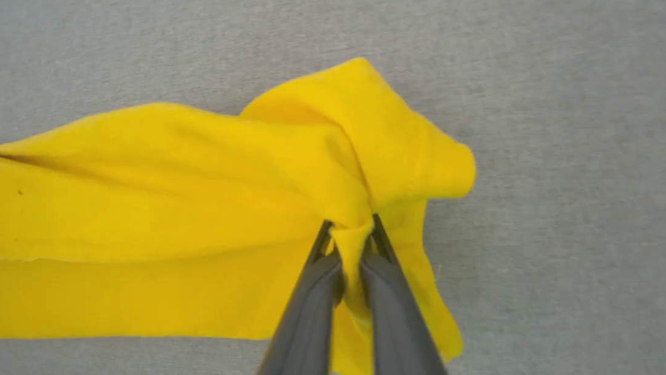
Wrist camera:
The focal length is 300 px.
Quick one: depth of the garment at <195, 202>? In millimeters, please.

The depth is 151 millimeters.

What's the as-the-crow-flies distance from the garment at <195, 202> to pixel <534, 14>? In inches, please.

It comes to 7.7 inches.

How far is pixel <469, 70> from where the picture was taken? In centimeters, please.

Roughly 14.5 centimeters from the viewpoint.

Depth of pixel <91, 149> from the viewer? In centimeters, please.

15.9 centimeters, roughly.

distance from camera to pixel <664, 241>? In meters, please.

The camera is 0.121 meters from pixel <664, 241>.

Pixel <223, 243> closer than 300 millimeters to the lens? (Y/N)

Y

